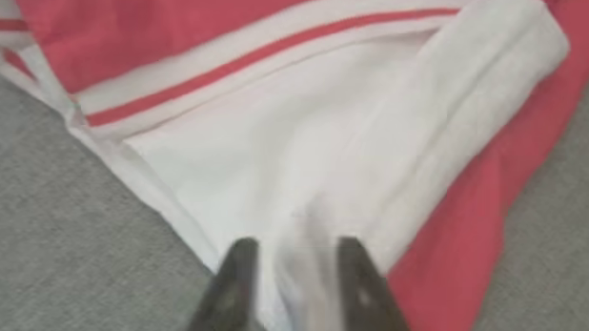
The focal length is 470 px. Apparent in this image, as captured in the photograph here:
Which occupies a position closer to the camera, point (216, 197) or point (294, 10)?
point (216, 197)

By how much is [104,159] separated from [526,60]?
0.142 m

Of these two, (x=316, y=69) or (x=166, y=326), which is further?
(x=316, y=69)

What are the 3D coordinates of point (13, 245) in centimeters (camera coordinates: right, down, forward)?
(-8.4, 2.4, 13.6)

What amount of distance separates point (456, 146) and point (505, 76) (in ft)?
0.106

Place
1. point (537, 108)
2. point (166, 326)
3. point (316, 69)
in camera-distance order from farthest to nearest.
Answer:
point (537, 108) → point (316, 69) → point (166, 326)

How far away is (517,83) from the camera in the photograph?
0.518 feet

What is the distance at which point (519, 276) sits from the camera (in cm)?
16.6

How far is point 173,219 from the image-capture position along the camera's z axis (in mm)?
142

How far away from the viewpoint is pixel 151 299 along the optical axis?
0.138 m

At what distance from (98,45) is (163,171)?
4.3 centimetres

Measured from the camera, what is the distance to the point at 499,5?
164 mm

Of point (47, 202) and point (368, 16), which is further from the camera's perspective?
point (368, 16)

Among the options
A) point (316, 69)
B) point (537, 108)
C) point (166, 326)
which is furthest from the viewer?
point (537, 108)

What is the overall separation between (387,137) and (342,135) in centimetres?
1.5

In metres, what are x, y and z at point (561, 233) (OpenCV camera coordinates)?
(0.103, 0.026, 0.175)

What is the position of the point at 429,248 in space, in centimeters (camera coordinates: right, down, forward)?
(4.4, 2.7, 14.9)

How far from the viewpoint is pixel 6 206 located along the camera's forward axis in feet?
0.459

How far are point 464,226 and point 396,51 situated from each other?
64mm

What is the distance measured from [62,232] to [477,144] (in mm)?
132

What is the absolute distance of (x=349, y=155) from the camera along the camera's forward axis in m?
0.137

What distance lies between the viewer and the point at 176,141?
0.477ft

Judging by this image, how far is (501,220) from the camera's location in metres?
0.158
